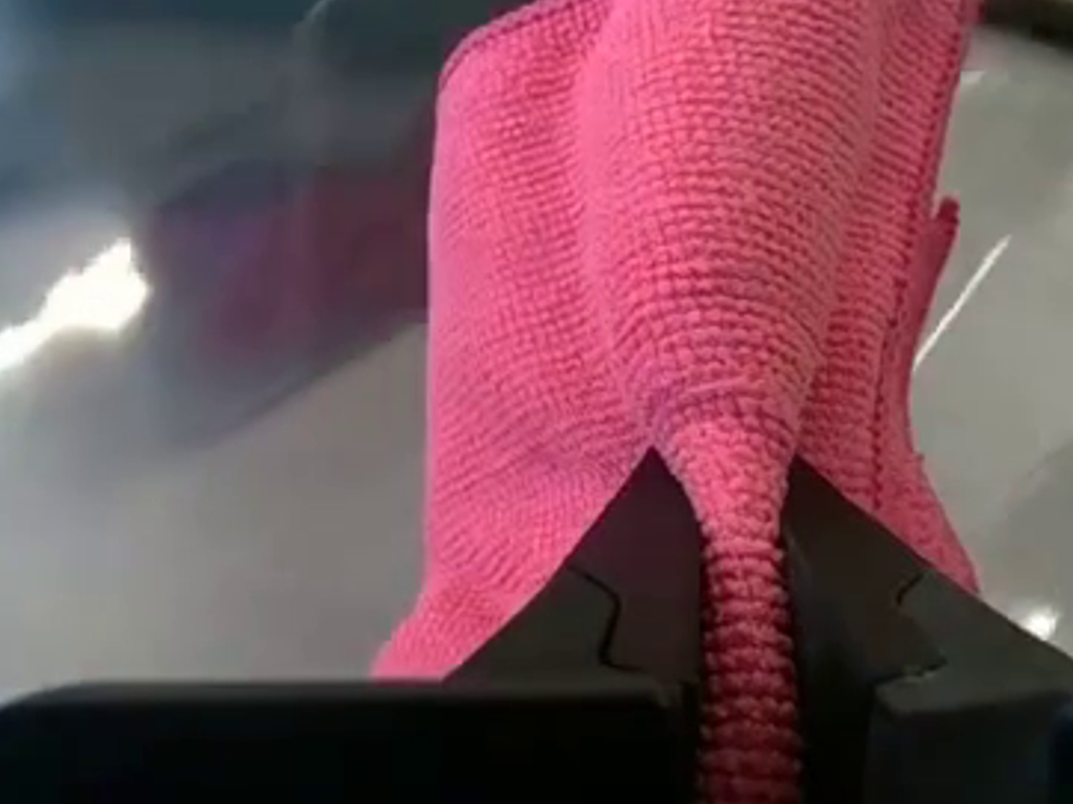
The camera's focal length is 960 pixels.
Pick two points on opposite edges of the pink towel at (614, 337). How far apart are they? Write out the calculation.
Real size ≈ 6.0 cm
Opposite edges: (431, 318), (909, 369)
Apparent size = sqrt((909 - 431)^2 + (369 - 318)^2) = 481 px
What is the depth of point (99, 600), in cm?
21.0
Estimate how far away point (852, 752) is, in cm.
6.2
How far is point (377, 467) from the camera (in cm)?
25.0
